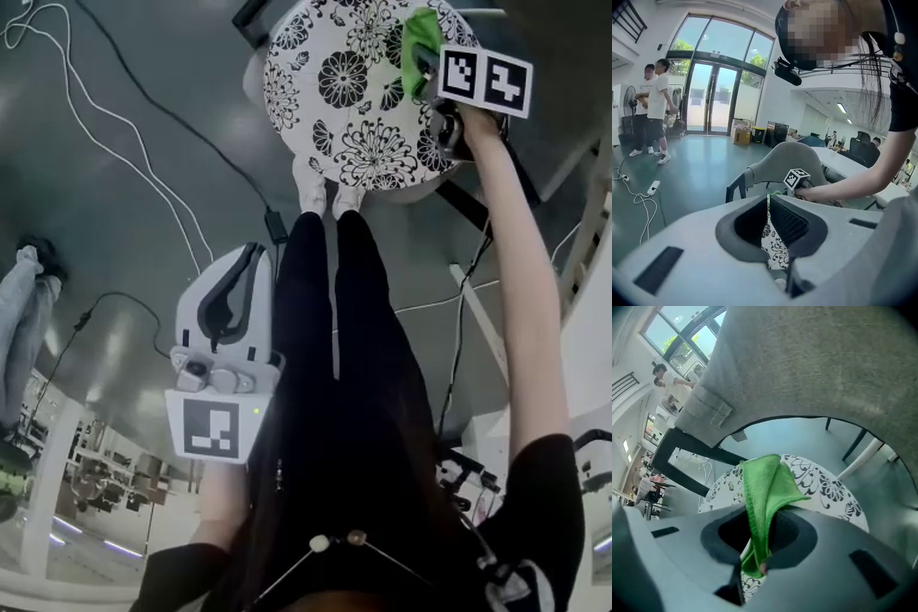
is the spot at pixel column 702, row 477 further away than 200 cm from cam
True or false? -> false
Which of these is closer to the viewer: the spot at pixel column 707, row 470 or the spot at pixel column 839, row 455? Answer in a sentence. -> Between the spot at pixel column 707, row 470 and the spot at pixel column 839, row 455, the one closer to the camera is the spot at pixel column 839, row 455.
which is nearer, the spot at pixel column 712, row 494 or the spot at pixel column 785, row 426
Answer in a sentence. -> Of the two, the spot at pixel column 712, row 494 and the spot at pixel column 785, row 426, the one nearest the camera is the spot at pixel column 712, row 494.
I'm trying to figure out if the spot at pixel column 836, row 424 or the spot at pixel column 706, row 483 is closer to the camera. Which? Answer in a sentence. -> From the camera's viewpoint, the closer of the spot at pixel column 836, row 424 and the spot at pixel column 706, row 483 is the spot at pixel column 836, row 424.
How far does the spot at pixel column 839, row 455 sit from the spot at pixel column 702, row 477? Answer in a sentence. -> The distance separating the spot at pixel column 702, row 477 and the spot at pixel column 839, row 455 is roughly 146 cm.
